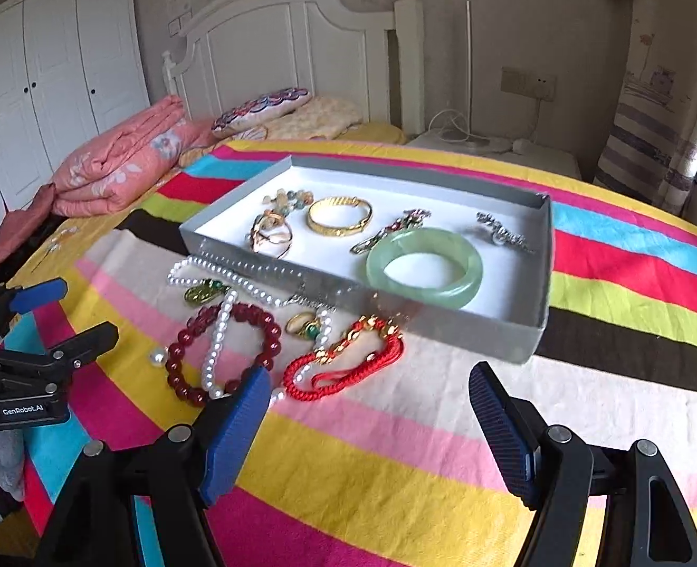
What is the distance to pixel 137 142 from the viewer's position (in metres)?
0.912

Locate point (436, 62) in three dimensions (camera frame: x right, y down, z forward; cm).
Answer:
(27.8, -73.5, 86.7)

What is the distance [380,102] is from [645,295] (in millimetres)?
1084

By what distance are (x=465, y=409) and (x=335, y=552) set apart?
3.72 inches

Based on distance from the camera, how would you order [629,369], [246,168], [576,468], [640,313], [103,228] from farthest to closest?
[103,228], [246,168], [640,313], [629,369], [576,468]

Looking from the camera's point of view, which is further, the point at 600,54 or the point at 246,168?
the point at 600,54

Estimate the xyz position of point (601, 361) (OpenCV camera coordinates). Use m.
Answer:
(0.153, 0.048, 0.150)

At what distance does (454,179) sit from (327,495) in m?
0.276

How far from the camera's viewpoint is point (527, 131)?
33.57 inches

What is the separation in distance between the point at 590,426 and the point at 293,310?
0.196 meters

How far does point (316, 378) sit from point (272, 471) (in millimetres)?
55

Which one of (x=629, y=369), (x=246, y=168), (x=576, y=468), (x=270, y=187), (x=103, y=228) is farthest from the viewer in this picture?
(x=103, y=228)

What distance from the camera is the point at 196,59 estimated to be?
4.245ft

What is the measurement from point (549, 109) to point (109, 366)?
116.2cm

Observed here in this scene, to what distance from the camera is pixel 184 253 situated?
292 millimetres

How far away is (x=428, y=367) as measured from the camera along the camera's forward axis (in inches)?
6.75

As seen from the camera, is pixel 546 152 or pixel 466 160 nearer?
pixel 466 160

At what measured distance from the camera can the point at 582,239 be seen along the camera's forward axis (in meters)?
0.242

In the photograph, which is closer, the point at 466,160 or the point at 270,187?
the point at 270,187

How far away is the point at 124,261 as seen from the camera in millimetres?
303

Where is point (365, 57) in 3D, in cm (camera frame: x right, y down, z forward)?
(4.7, -79.0, 94.1)

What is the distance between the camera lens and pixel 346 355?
18.4cm

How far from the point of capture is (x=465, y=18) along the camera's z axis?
668mm
